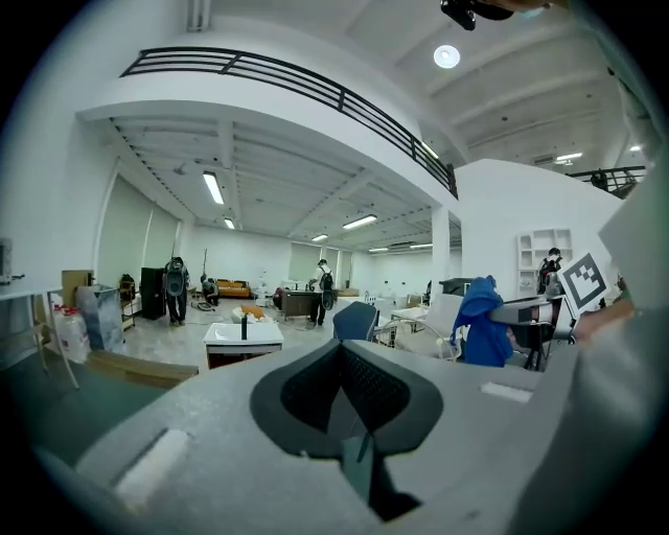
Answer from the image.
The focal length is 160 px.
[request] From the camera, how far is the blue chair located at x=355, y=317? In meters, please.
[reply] 1.13 meters
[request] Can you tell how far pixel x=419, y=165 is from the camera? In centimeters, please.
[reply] 207 centimeters
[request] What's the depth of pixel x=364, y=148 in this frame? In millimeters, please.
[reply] 1514 millimeters
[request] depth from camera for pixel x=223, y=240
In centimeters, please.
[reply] 473 centimeters
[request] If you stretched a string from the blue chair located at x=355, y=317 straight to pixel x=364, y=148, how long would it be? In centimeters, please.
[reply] 173 centimeters
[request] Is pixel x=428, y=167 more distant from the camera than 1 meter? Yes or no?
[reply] yes
